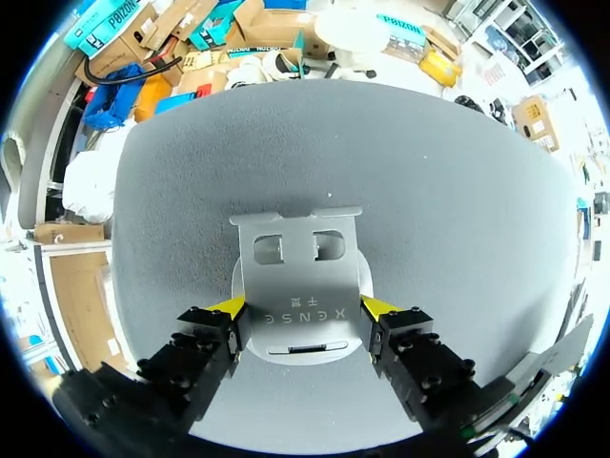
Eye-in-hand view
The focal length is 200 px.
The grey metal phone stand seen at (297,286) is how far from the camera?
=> 96 millimetres
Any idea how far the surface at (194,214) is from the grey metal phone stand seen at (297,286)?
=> 94 millimetres
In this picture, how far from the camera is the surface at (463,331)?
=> 137 millimetres
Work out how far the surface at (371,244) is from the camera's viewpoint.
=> 136 millimetres
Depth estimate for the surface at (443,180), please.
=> 139 millimetres
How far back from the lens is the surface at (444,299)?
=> 137 millimetres
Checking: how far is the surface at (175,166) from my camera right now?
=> 132 millimetres
